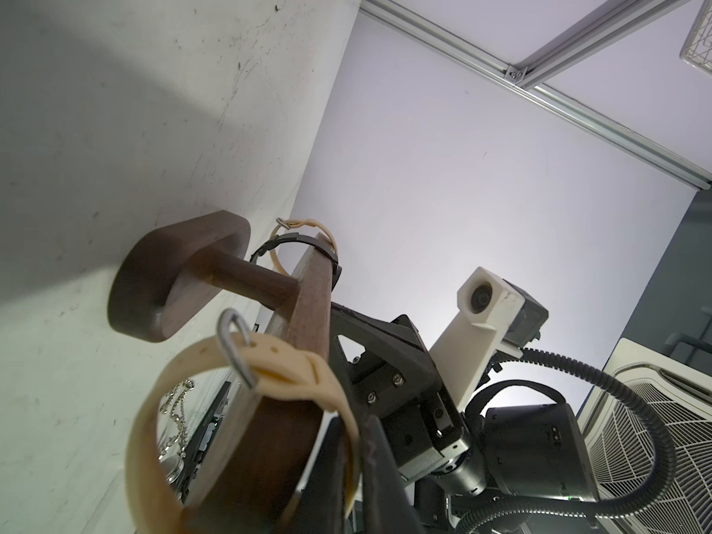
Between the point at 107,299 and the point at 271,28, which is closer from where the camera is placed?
the point at 107,299

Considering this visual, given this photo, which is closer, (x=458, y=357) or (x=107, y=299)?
(x=107, y=299)

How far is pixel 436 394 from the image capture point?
0.665 feet

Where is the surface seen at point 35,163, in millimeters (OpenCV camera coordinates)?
(-78, -24, 74)

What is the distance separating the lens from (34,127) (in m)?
0.070

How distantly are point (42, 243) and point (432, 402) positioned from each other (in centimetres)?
20.3

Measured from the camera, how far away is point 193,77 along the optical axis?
0.125 m

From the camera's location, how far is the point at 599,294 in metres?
0.805

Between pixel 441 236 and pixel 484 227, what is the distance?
11.2cm

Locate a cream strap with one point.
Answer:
(280, 370)

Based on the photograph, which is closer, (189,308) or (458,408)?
(189,308)

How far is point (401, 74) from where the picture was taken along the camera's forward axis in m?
0.671

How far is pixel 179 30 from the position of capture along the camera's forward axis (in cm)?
10.6

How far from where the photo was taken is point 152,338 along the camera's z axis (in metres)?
0.137

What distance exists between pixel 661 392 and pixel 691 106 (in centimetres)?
181.4

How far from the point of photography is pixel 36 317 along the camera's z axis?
9.0cm

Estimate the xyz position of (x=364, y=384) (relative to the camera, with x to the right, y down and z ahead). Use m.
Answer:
(0.006, 0.076, 0.207)

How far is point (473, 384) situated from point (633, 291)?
2.999 feet
